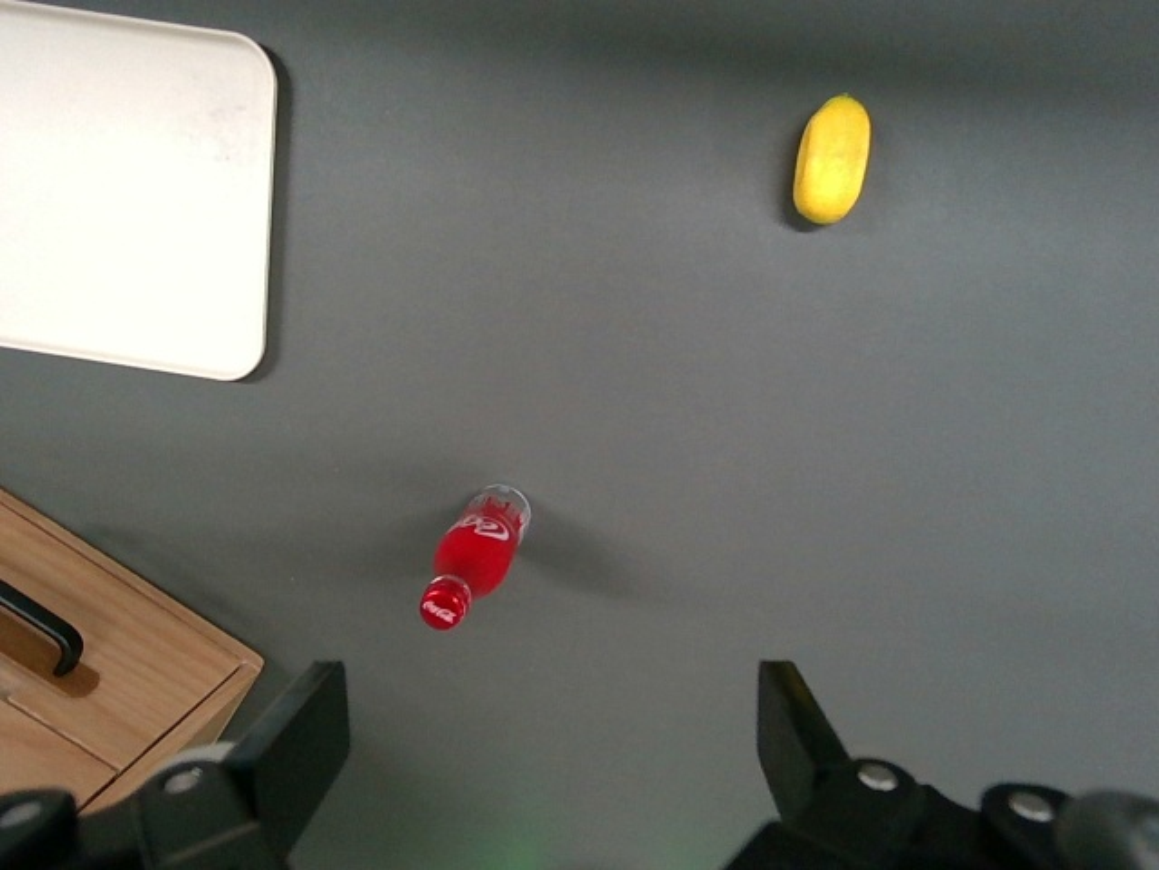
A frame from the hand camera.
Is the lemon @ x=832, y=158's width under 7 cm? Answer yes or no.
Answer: yes
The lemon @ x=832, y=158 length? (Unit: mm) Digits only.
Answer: 93
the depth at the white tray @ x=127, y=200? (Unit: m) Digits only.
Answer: 0.568
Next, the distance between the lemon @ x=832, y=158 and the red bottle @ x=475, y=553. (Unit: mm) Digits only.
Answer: 376
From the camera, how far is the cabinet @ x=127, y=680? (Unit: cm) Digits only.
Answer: 54.1
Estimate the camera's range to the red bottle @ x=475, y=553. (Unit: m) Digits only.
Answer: 0.478
